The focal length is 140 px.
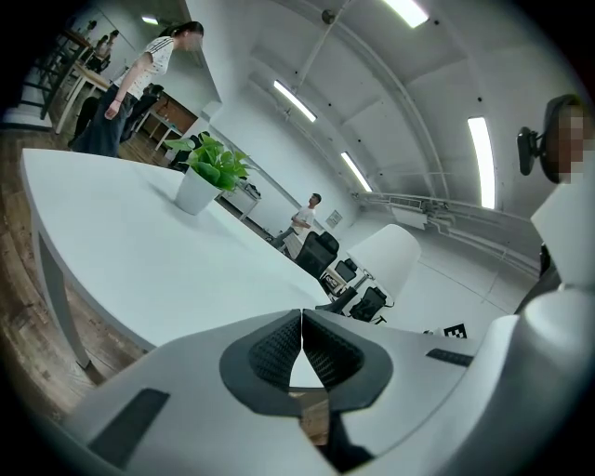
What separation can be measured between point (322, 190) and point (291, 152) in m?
1.470

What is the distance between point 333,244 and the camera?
173.2cm

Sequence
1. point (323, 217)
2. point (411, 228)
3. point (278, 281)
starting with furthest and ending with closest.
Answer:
point (323, 217) → point (411, 228) → point (278, 281)

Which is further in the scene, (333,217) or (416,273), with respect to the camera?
(333,217)

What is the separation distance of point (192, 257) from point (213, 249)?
72 mm

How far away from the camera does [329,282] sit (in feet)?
9.343

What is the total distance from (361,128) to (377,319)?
13.451 ft

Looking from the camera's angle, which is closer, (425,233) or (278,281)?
(278,281)

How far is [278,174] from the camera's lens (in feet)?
12.613

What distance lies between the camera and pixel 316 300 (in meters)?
0.541

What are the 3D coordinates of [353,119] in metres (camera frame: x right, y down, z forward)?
(1.154, -2.549, 2.325)

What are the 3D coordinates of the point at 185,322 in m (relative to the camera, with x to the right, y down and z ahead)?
(-0.138, 0.101, 0.129)

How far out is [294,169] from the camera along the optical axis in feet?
12.788

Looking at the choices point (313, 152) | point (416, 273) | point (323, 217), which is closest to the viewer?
point (416, 273)

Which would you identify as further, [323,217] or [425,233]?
[323,217]

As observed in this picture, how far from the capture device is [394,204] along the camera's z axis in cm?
298.0

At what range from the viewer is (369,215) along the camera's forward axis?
439.3 centimetres

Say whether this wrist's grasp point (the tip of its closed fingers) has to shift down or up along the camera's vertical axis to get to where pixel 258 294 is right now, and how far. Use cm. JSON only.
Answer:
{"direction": "down", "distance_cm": 7.1}

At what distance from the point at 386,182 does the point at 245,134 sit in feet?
13.291

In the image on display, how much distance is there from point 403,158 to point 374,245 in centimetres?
319.7

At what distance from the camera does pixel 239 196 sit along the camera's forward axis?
3692 mm

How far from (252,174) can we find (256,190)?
119.3 cm

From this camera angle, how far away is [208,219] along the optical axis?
389mm

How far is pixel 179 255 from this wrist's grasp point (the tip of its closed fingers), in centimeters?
23.5

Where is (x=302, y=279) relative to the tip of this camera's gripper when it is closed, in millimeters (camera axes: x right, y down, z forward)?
(9, 135, 542)

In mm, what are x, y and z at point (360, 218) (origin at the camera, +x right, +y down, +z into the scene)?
(2146, -766, 4676)

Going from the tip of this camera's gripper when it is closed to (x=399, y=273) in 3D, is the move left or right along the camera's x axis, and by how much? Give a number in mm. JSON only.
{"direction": "right", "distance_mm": 262}
